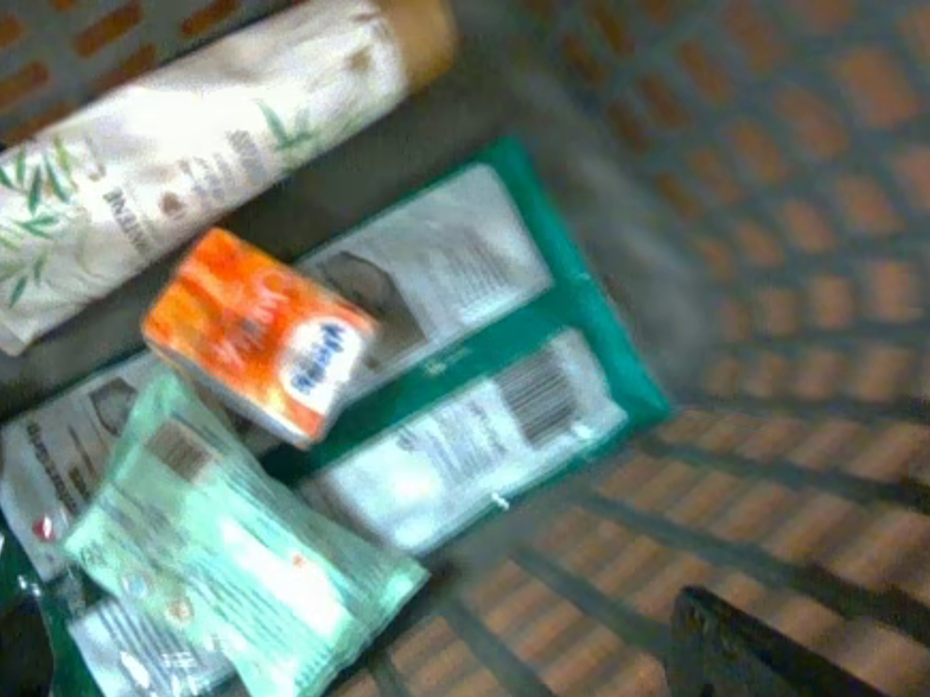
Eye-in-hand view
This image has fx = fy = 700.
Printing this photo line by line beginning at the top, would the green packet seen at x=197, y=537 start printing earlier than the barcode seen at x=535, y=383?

no

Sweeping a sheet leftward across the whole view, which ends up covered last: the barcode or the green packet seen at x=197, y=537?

the green packet

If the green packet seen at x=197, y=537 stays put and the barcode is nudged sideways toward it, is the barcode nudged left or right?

left

